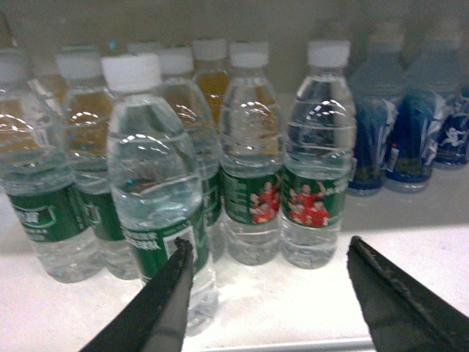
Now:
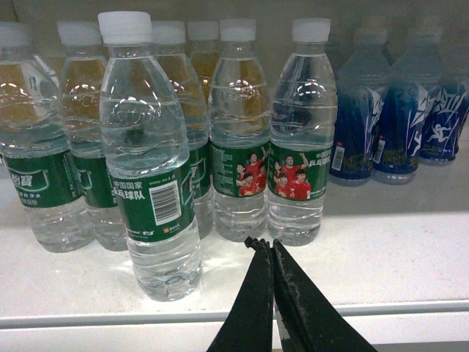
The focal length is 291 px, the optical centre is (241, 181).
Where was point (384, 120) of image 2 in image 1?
[397, 128]
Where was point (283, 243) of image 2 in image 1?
[299, 267]
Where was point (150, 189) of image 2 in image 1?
[165, 238]
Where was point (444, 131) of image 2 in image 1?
[459, 135]
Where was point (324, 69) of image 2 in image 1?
[342, 93]
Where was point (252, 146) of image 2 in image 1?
[266, 174]
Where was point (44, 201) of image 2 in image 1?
[51, 236]
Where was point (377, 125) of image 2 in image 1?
[391, 134]
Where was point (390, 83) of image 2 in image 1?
[405, 92]
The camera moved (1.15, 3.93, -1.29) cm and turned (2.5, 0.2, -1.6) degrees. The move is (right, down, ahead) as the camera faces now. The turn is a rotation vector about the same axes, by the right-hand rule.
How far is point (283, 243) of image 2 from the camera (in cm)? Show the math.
In image 1: (299, 267)
Lens distortion: small
With the camera's turn undone = (299, 267) rotated by (-2.5, -0.2, 1.6) degrees = (296, 283)
Disparity in y = 283 - 243 = 40 px
Pixels from centre = 283 - 181 = 102 px
Depth = (focal length · move down - pixels from centre · move ahead) / disparity = (291 · 3.93 - 102 · (-1.29)) / 40 = (1143.63 - (-131.58)) / 40 = 1275.21 / 40 = 31.9 cm
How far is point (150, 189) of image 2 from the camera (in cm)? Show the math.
In image 1: (165, 238)
Lens distortion: small
With the camera's turn undone = (165, 238) rotated by (-2.5, -0.2, 1.6) degrees = (161, 249)
Disparity in y = 249 - 189 = 60 px
Pixels from centre = 249 - 181 = 68 px
Depth = (focal length · move down - pixels from centre · move ahead) / disparity = (291 · 3.93 - 68 · (-1.29)) / 60 = (1143.63 - (-87.72)) / 60 = 1231.35 / 60 = 20.5 cm
